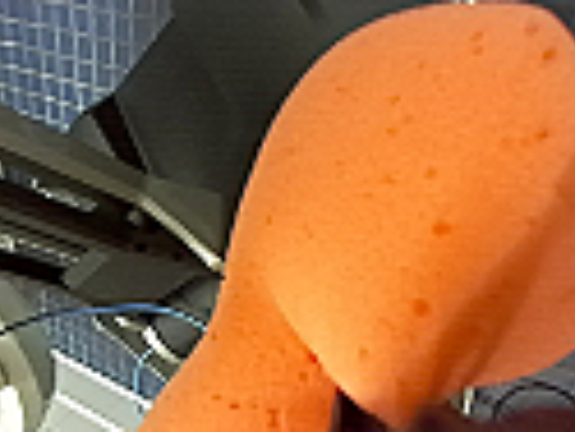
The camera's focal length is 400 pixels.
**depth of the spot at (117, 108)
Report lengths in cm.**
58.4 cm.

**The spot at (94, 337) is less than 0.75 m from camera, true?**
No.

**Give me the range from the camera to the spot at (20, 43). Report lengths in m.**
The depth is 0.972 m.

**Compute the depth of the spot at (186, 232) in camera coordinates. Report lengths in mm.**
Its depth is about 344 mm.

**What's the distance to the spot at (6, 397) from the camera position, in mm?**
628 mm from the camera.

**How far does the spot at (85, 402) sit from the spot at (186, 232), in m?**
approx 1.080 m

